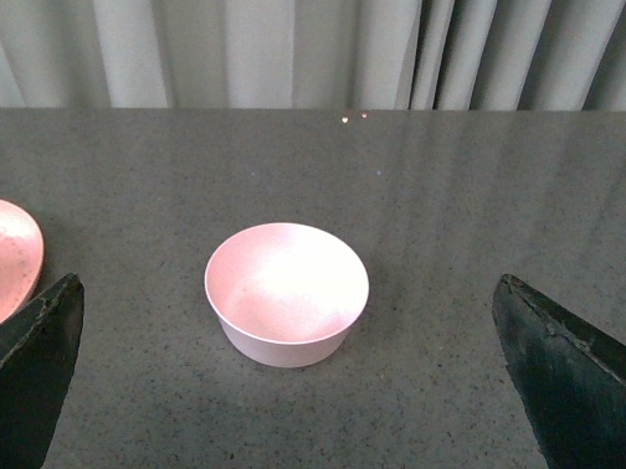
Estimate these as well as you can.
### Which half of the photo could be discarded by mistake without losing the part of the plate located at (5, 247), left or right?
right

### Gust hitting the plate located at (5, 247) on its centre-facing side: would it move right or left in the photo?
left

